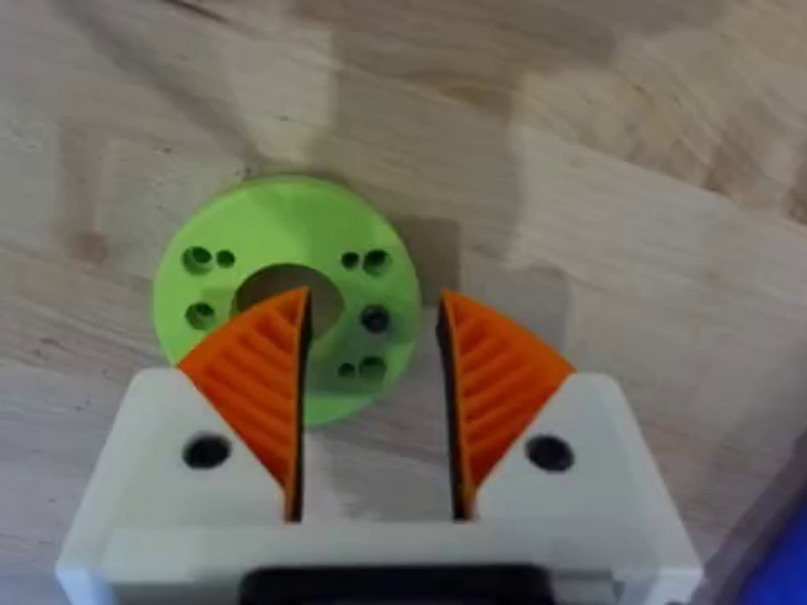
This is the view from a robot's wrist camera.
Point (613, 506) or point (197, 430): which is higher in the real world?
Point (613, 506).

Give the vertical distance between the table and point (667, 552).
16 cm.

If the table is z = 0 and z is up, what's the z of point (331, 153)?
0 cm.

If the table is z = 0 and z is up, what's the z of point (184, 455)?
13 cm.

